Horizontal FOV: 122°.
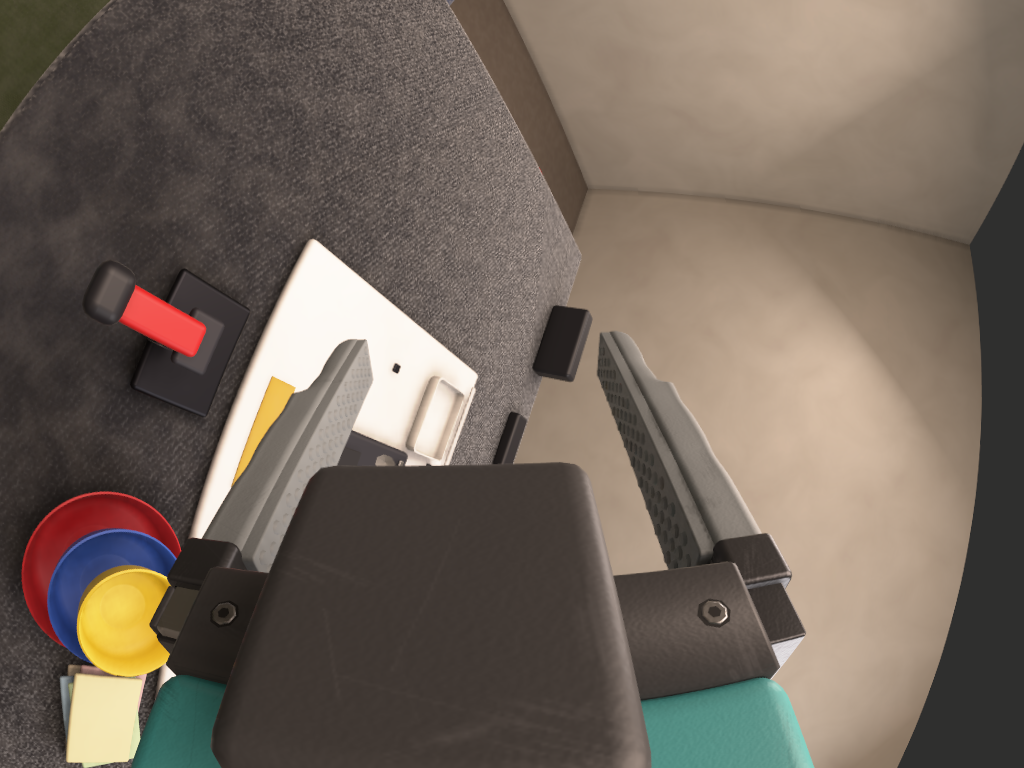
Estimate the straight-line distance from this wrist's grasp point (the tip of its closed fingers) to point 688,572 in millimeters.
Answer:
118

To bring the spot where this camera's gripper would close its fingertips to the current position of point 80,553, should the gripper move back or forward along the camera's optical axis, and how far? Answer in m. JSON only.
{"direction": "forward", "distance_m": 0.115}

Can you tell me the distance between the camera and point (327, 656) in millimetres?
30

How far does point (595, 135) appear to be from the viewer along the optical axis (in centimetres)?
256.0

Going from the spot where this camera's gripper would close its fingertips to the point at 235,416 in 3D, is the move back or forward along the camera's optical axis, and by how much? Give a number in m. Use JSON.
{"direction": "forward", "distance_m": 0.307}

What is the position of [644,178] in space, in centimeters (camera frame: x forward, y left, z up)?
(277.4, -83.9, 130.1)

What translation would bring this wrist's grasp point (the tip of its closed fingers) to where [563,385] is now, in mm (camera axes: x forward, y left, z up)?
(2473, -294, -18)

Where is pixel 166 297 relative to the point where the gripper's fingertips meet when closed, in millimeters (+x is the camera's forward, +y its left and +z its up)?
(212, 328, 75)

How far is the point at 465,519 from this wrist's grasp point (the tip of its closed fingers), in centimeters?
12.7

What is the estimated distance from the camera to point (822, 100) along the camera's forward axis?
5.483 ft

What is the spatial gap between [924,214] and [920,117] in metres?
0.725

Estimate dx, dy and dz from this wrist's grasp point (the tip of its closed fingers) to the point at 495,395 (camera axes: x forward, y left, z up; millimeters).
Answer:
(852, 25, -34)

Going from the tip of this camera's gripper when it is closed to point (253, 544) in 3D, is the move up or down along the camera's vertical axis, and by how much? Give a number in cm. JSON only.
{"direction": "down", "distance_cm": 4.0}

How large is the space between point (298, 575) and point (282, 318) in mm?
541

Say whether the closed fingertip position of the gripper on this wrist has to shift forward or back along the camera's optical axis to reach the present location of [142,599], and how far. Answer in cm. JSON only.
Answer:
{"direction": "forward", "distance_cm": 14.3}

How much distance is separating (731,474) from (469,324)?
5.818ft

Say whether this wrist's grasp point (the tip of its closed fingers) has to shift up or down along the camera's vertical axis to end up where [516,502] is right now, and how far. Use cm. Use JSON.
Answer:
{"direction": "down", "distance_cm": 2.1}

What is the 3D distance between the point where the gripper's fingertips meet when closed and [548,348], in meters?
0.981

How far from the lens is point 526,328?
1086mm

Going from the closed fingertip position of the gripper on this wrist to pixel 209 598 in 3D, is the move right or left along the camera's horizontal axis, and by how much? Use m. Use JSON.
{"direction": "left", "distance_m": 0.034}
